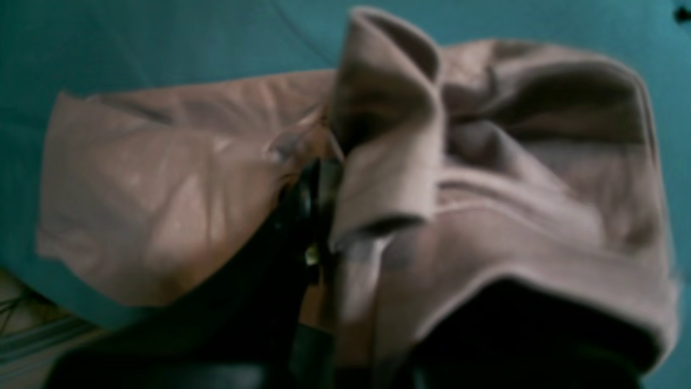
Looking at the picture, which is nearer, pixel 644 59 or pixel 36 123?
pixel 644 59

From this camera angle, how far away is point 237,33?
0.224 meters

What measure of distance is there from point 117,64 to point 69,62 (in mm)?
56

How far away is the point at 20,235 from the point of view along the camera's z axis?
0.285m

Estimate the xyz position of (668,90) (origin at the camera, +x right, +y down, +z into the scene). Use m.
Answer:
(0.176, -0.057, 0.158)

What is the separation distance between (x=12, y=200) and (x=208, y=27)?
0.266 m

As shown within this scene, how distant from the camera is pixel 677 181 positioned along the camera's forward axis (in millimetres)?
161

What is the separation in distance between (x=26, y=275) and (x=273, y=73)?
317mm

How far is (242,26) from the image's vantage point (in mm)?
223

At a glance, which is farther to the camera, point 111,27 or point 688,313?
point 111,27

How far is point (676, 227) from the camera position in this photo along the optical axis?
0.158m

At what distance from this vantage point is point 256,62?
0.714 feet

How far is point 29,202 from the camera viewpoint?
0.280 metres

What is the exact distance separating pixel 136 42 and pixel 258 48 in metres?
0.120

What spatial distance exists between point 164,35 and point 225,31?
0.060m

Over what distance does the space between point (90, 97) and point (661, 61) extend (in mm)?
410

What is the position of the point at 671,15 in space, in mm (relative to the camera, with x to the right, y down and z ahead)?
(180, -99, 159)

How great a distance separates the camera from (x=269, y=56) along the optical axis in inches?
8.52

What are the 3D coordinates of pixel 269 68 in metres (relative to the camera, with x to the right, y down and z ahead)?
(-0.055, -0.091, 0.213)

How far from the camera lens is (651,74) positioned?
162 millimetres
